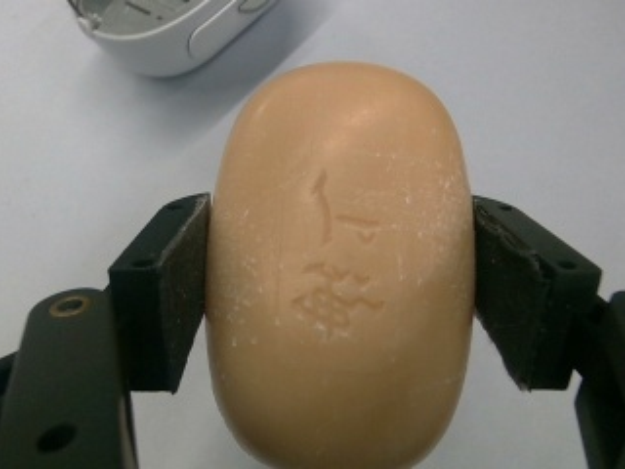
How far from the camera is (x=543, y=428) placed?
175mm

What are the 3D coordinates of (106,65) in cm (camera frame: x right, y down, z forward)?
(-12.1, -10.0, 24.7)

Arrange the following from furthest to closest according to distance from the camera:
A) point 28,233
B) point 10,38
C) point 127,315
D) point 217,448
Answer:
point 10,38, point 28,233, point 217,448, point 127,315

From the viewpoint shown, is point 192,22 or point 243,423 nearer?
point 243,423

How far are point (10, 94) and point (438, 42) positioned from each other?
250 mm

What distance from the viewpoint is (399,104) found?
9.5 centimetres

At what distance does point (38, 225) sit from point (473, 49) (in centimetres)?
25.4

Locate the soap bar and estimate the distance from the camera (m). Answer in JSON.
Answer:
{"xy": [340, 264], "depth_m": 0.082}

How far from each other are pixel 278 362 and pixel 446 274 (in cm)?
3.8

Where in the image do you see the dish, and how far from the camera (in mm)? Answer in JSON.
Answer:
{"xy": [163, 34], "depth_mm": 192}

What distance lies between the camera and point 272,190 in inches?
3.48

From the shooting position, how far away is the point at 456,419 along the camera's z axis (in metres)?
0.177

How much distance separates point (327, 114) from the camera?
0.302 ft

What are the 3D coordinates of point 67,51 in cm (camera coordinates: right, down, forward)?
(-14.8, -11.0, 25.2)

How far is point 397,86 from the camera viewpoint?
98 millimetres

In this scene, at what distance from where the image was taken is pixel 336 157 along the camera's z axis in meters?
0.088

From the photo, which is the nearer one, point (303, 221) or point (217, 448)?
point (303, 221)

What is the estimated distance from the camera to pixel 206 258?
96mm
